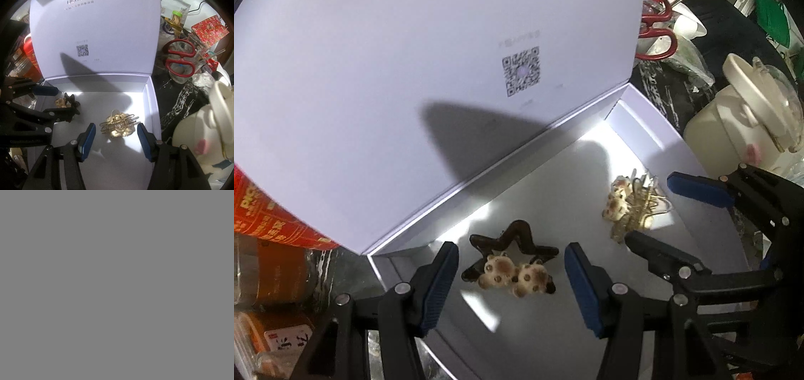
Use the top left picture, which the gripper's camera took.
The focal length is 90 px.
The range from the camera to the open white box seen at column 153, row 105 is 11.1 cm.
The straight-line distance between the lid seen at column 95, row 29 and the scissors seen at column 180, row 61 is 13.3 cm.
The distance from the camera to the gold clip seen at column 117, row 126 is 11.6 cm.
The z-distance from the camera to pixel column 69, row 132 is 13.3 cm.
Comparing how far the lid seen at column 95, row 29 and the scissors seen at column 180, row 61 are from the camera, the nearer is the lid.
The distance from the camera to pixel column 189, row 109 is 15.1 cm.
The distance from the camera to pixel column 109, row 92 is 16.7 cm.
